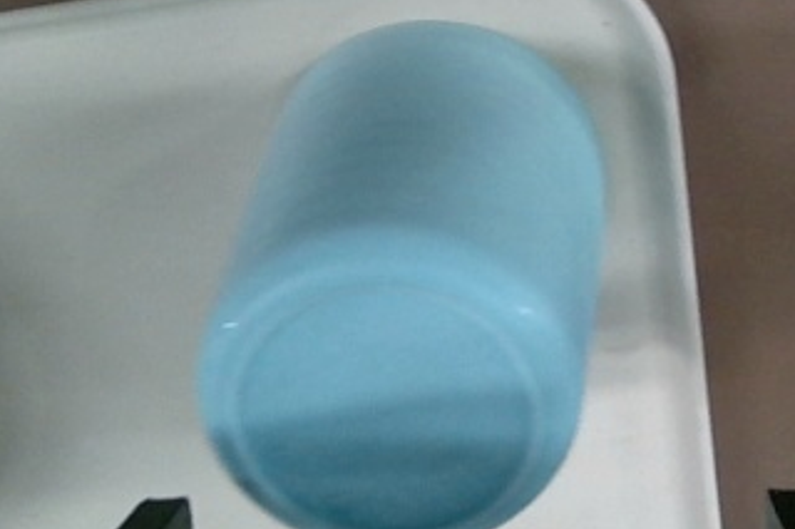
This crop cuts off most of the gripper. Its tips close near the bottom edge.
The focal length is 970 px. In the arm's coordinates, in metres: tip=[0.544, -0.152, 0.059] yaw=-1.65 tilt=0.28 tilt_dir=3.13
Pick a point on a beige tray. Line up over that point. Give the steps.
Beige tray: pixel (43, 113)
Where the gripper would land: (494, 307)
Error right in the image ≈ -0.096 m
Error up in the image ≈ 0.052 m
Image right, in the arm's axes = (cos(yaw), sin(yaw)) = (cos(-1.65), sin(-1.65)) = (-0.079, -0.997)
Image up, in the arm's axes = (-sin(yaw), cos(yaw)) = (0.997, -0.079)
Move = error right * image right + error up * image up = -0.096 * (-0.079, -0.997) + 0.052 * (0.997, -0.079) = (0.059, 0.092) m
Target = tip + move = (0.544, -0.152) + (0.059, 0.092) = (0.603, -0.060) m
Distance to move = sqrt(0.059^2 + 0.092^2) = 0.109 m
Already lined up (within 0.02 m)? 0.109 >= 0.02, so no
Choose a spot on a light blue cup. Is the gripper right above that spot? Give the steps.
Light blue cup: pixel (408, 289)
Where the gripper would land: (494, 307)
Error right in the image ≈ -0.007 m
Error up in the image ≈ 0.054 m
Image right, in the arm's axes = (cos(yaw), sin(yaw)) = (cos(-1.65), sin(-1.65)) = (-0.079, -0.997)
Image up, in the arm's axes = (-sin(yaw), cos(yaw)) = (0.997, -0.079)
Move = error right * image right + error up * image up = -0.007 * (-0.079, -0.997) + 0.054 * (0.997, -0.079) = (0.054, 0.003) m
Target = tip + move = (0.544, -0.152) + (0.054, 0.003) = (0.598, -0.149) m
Distance to move = sqrt(0.054^2 + 0.003^2) = 0.054 m
Lined up (within 0.02 m)? 0.054 >= 0.02, so no
